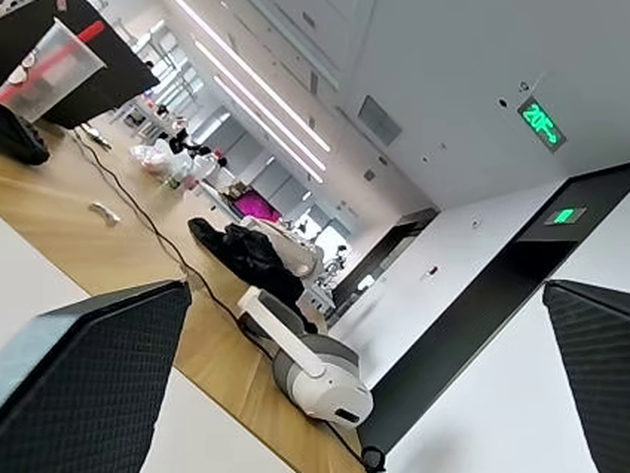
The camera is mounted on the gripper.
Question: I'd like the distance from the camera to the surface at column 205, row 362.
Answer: ~54.5 centimetres

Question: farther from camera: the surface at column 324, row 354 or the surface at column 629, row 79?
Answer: the surface at column 629, row 79

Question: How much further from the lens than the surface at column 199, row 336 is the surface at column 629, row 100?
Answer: ~144.3 centimetres

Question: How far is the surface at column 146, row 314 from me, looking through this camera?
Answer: ~8.9 centimetres

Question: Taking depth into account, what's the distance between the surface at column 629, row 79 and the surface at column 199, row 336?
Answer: ~226.8 centimetres

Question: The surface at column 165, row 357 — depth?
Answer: ~9.6 centimetres

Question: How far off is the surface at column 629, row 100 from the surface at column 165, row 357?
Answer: ~258.0 centimetres

